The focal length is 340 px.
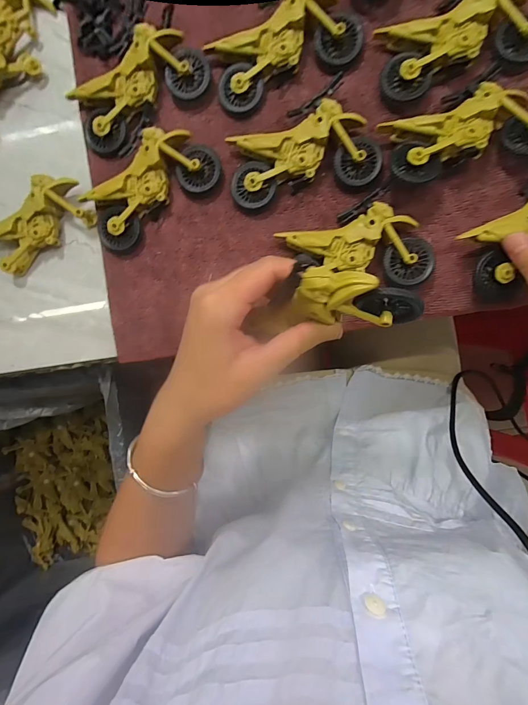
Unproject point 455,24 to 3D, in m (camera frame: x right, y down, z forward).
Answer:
(0.139, -0.238, 0.245)

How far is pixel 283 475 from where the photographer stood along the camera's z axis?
383 millimetres

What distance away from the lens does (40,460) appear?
2.390ft

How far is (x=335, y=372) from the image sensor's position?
43.2cm

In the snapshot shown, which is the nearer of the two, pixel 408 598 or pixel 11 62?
pixel 408 598

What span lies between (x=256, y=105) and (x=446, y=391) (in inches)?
14.56

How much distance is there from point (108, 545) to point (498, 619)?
0.839 feet

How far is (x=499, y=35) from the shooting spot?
247mm

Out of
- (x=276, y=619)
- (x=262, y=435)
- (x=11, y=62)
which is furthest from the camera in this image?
(x=262, y=435)

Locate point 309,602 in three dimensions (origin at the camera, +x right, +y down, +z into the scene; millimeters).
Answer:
(25, 139, 188)

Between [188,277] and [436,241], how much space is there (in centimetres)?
20.5

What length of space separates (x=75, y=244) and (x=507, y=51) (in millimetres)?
376

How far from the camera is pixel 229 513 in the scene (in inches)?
14.79

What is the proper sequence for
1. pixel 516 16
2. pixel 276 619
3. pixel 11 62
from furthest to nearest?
pixel 11 62 > pixel 516 16 > pixel 276 619

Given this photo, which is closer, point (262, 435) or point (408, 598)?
point (408, 598)

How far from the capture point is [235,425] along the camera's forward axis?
1.450 feet

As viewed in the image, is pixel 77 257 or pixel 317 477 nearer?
pixel 77 257

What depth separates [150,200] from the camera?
278 mm

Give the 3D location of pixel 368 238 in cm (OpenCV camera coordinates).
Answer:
(7.9, -8.6, 25.6)

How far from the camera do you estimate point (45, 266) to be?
31.2 cm

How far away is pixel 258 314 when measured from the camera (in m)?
0.236

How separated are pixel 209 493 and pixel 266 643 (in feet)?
0.796

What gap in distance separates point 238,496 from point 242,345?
0.844ft
